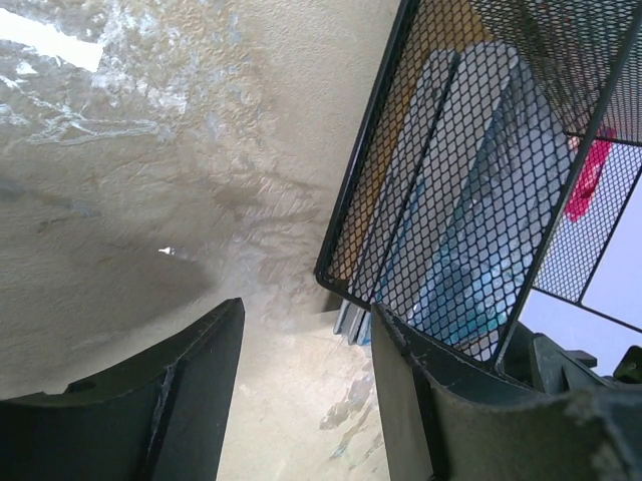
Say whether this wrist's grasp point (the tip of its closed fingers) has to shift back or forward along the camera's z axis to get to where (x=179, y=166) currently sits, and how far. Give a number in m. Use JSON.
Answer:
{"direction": "back", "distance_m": 0.020}

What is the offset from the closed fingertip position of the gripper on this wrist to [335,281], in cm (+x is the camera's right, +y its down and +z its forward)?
(1.2, -0.5, 5.1)

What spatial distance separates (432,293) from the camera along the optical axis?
16.8 centimetres

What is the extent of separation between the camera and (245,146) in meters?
0.145

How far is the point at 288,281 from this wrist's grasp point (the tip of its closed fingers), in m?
0.043

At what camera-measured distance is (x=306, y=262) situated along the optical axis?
19.6 centimetres

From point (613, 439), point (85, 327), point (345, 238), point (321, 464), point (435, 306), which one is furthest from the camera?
point (321, 464)

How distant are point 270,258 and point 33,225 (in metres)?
0.090

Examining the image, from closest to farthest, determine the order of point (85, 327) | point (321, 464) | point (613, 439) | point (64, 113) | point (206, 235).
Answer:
1. point (613, 439)
2. point (64, 113)
3. point (85, 327)
4. point (206, 235)
5. point (321, 464)

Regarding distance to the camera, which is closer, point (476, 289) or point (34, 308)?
point (34, 308)

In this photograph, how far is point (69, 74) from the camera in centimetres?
9.8

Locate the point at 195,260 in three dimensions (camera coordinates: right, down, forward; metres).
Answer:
(-0.049, 0.006, 0.146)

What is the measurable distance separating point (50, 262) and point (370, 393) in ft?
0.863

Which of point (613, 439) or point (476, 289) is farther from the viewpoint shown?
point (476, 289)

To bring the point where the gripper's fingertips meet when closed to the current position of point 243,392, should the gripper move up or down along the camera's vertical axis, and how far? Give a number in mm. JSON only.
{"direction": "down", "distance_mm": 50}

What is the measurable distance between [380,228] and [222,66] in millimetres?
98

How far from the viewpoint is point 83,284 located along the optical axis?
0.389 feet

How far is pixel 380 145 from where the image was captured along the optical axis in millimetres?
189

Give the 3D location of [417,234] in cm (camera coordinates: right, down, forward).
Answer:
(4.0, -0.4, 17.4)

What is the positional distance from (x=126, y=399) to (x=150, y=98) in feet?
0.288

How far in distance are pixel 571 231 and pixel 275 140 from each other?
34.9cm

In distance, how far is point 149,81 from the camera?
0.112 metres

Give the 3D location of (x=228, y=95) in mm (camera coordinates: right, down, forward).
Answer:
(-34, -50, 132)

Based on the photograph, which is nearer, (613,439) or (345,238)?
(613,439)

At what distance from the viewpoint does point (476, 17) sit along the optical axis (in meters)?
0.165

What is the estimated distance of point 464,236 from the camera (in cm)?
16.0

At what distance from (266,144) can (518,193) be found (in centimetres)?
9.8
